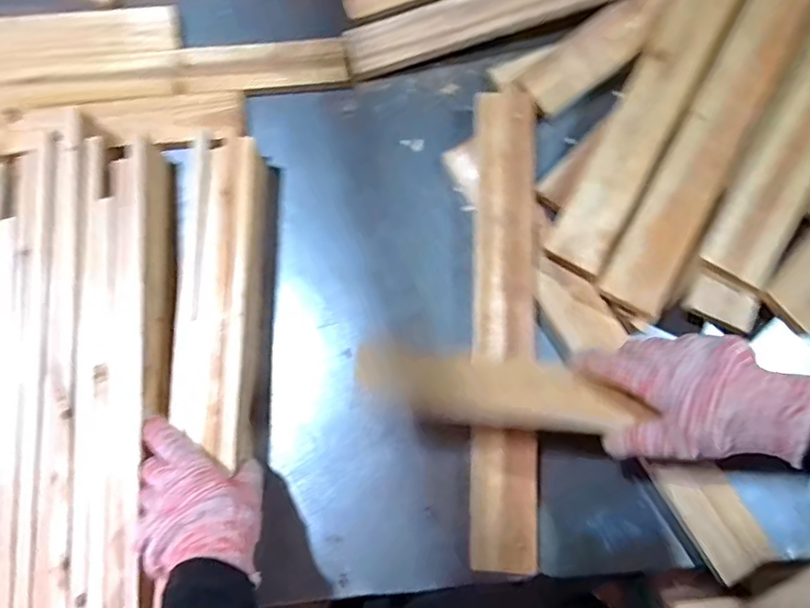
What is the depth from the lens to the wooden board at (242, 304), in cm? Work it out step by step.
Edges: (255, 140), (233, 469)
Physical size across the line of sight ≈ 32.7 cm
Apparent size = sqrt((255 - 233)^2 + (469 - 140)^2) = 330 px
Focal length ≈ 550 px
Depth = focal length * physical size / apparent size = 550 * 32.7 / 330 = 54.5 cm
